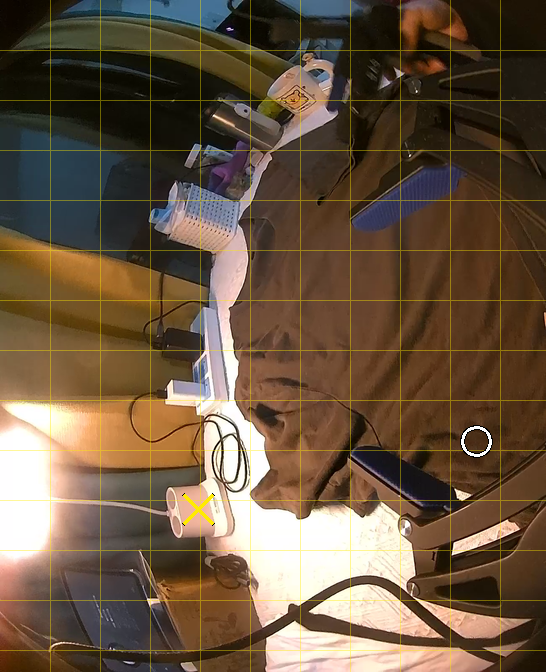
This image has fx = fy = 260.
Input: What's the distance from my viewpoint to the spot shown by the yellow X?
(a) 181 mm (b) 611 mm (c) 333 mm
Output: c
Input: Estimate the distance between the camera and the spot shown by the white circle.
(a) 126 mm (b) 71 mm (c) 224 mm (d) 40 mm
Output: a
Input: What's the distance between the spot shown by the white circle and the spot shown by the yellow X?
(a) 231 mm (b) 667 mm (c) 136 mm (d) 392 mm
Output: d
